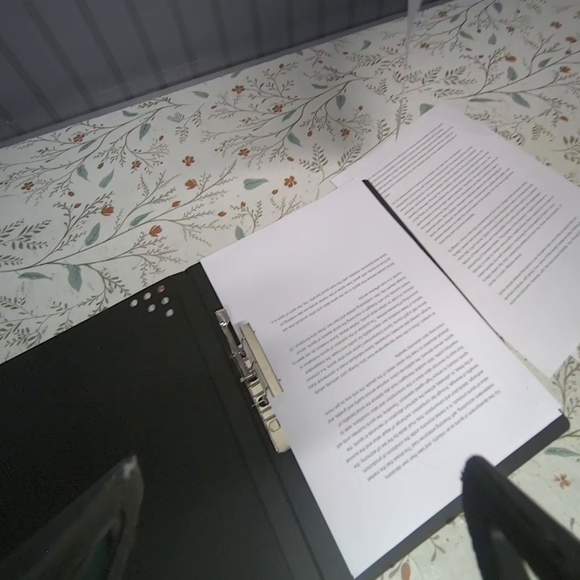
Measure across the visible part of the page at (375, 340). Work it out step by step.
Physical size: about 21.0 cm
Edge pixels: (279, 418), (450, 282)
Size in pixels = sqrt((450 - 279)^2 + (418 - 282)^2) = 218 px
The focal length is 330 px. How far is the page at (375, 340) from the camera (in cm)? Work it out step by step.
Depth = focal length * physical size / size in pixels = 330 * 21.0 / 218 = 31.8 cm
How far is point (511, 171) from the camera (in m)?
0.40
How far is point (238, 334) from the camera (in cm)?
32.2
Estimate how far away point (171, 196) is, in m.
0.41
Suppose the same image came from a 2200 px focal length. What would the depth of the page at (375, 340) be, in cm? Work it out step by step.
Depth = focal length * physical size / size in pixels = 2200 * 21.0 / 218 = 211.9 cm
